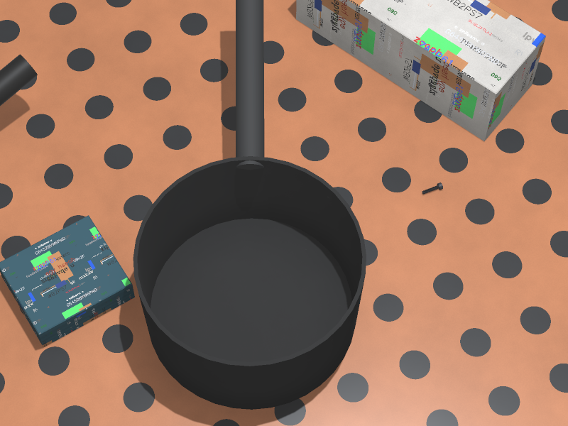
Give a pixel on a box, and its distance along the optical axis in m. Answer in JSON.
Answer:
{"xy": [66, 280], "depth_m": 1.117}

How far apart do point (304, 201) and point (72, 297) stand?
0.194 meters

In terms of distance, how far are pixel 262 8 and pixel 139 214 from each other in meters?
0.195

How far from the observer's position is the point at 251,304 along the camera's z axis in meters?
1.132

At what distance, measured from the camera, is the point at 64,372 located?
1109 mm

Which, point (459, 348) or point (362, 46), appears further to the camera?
point (362, 46)

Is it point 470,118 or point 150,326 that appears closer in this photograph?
point 150,326

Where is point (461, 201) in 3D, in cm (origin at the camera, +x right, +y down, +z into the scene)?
(14.6, -0.9, 118.1)

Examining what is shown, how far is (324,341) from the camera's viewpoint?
102.2 centimetres

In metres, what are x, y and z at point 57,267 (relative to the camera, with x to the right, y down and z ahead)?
(-0.176, 0.042, 1.122)

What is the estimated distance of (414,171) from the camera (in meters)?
1.194

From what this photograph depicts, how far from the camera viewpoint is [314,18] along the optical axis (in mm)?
1243

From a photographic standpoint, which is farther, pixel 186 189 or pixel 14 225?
pixel 14 225

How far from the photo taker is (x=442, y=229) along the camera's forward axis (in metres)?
1.169

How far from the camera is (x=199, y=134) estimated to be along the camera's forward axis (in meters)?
1.209

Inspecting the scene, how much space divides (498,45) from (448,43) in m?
0.040

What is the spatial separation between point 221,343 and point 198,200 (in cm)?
11.3

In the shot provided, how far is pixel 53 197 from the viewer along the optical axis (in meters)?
1.181
